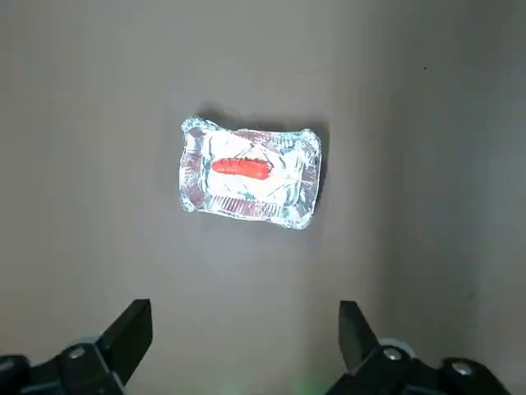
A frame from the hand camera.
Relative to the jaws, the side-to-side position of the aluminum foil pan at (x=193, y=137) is 4 in left.
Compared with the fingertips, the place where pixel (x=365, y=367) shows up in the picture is lower.
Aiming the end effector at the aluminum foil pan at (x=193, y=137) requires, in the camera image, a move up.
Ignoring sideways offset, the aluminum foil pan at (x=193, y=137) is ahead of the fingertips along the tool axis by 15 in.
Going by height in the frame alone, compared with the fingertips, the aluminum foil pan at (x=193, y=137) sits higher.
